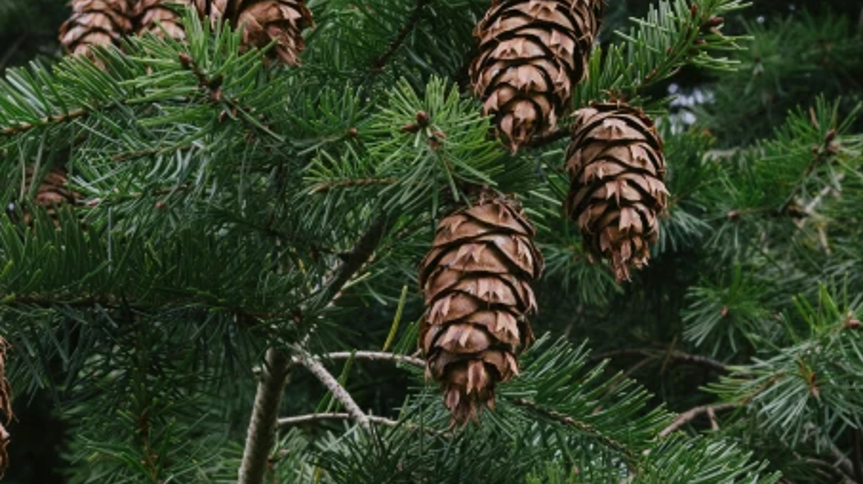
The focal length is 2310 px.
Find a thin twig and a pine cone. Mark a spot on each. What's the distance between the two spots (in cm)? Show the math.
Thin twig: pixel (258, 444), depth ≈ 83.8 cm
Pine cone: pixel (479, 302), depth ≈ 70.0 cm
Difference across the image ≈ 10.6 cm
Depth difference = 83.8 - 70.0 = 13.8 cm
Straight-line distance = √(difference across the image² + depth difference²) = √(10.6² + 13.8²) = 17.4 cm
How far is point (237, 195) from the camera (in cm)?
76.8
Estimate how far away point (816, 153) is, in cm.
105.5
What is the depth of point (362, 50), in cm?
77.8
